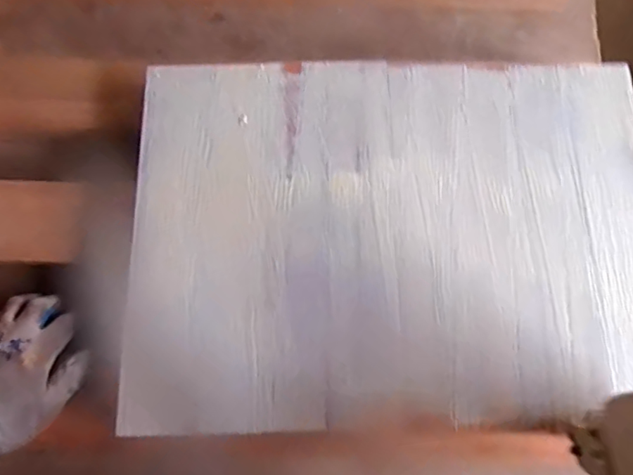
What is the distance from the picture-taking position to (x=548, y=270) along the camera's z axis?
52.5 centimetres

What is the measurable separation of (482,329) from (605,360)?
0.382 feet

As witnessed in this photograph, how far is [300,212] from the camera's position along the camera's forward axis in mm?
542

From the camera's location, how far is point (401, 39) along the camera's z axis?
0.670 meters

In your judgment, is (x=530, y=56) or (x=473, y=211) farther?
(x=530, y=56)

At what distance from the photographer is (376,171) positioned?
54.9 centimetres

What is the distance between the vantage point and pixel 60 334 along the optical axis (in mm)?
564

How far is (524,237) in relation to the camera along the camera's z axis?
0.529 metres

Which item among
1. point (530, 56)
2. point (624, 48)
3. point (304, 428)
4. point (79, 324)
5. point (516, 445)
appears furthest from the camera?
point (624, 48)

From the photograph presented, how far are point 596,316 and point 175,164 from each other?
451 mm

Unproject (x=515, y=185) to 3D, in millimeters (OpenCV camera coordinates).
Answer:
(208, -55, 537)

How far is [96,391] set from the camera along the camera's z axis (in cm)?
55.8

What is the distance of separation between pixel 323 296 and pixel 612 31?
59.29 inches

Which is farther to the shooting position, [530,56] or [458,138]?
[530,56]

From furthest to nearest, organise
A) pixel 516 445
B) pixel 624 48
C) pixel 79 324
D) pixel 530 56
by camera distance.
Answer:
1. pixel 624 48
2. pixel 516 445
3. pixel 530 56
4. pixel 79 324

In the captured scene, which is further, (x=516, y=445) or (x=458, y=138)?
(x=516, y=445)

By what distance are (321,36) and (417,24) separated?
12.8 cm

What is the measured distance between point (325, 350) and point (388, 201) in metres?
0.162

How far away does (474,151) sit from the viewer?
546mm

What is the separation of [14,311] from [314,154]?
350 mm

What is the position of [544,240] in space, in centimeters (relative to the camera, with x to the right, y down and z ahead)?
(23.1, 0.2, 52.8)

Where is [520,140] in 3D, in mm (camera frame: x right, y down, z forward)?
(218, -104, 546)

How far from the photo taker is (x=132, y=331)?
1.759 feet
